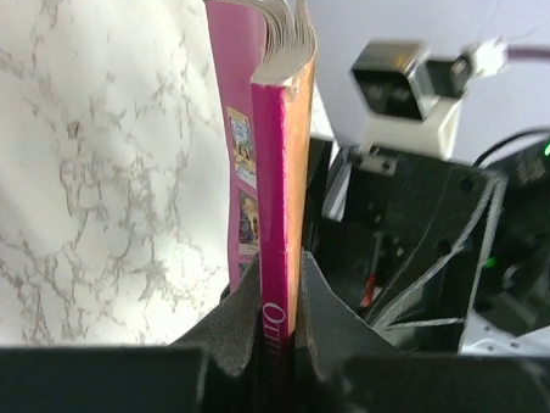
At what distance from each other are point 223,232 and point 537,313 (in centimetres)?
25.3

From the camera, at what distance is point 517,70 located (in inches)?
22.65

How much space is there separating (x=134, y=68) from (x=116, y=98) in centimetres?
3.1

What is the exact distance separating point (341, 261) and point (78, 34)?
218 millimetres

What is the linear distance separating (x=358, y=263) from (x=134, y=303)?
153 millimetres

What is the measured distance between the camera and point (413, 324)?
23.4cm

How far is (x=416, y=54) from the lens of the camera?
26.0cm

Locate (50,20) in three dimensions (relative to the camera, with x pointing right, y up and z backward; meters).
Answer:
(-0.135, 0.112, -0.287)

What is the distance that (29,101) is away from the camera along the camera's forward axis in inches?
10.65

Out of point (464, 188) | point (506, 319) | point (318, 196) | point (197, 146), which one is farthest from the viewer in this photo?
point (197, 146)

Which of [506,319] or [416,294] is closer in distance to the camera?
[416,294]

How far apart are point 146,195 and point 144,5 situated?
0.142 m

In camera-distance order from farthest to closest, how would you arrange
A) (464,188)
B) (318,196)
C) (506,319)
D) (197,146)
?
(197,146) → (506,319) → (318,196) → (464,188)

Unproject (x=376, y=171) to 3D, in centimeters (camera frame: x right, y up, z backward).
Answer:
(6.2, 2.2, -29.1)

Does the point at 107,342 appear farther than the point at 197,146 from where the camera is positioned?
No

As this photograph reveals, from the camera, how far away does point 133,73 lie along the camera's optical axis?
13.40 inches

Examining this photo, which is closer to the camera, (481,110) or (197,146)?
(197,146)

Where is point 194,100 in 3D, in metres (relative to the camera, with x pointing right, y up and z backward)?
(-0.067, 0.088, -0.396)

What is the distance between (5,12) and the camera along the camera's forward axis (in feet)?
0.863

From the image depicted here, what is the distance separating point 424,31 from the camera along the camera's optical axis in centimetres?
58.4

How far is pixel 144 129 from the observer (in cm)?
34.5

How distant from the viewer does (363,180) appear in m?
0.299

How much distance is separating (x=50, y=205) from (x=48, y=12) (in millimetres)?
115
